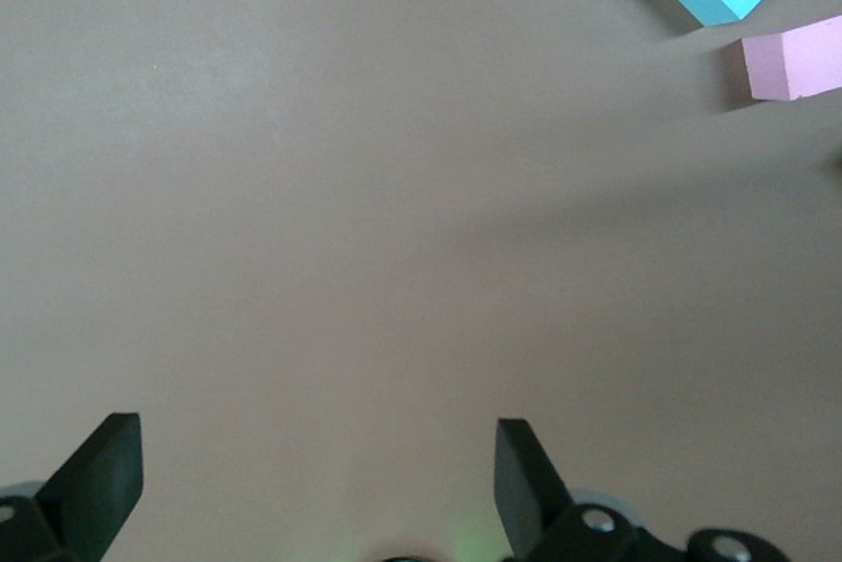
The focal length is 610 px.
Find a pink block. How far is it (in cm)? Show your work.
Location: (797, 63)
Edge pixels: (795, 28), (811, 96)
Span in pixels = sqrt((811 - 795)^2 + (96 - 28)^2) = 70 px
Physical span ≈ 6.1 cm
Depth = focal length * physical span / span in pixels = 610 * 6.1 / 70 = 53.2 cm
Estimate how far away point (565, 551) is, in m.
0.097
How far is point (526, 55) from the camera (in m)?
0.583
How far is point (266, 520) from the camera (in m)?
0.707
